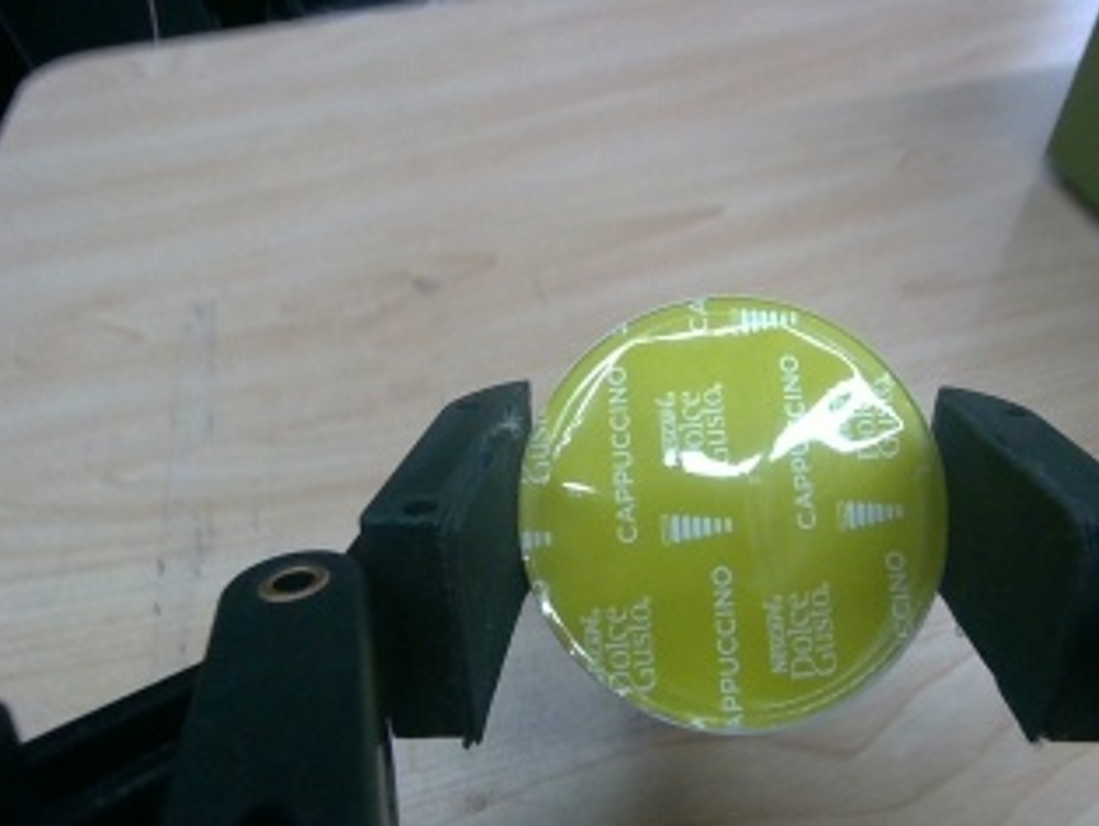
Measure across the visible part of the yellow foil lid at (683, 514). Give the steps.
Physical span ≈ 5.1 cm
Edge pixels: (523, 514), (943, 514)
Span in the image = 943 - 523 = 420 px
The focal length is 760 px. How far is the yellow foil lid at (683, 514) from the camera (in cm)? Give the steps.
Depth = focal length · physical span / span in the image = 760 · 5.1 / 420 = 9.2 cm
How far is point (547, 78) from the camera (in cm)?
30.0
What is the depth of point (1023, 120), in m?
0.268
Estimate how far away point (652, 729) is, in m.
0.138
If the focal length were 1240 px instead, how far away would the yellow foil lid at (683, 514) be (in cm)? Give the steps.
Depth = focal length · physical span / span in the image = 1240 · 5.1 / 420 = 15.1 cm
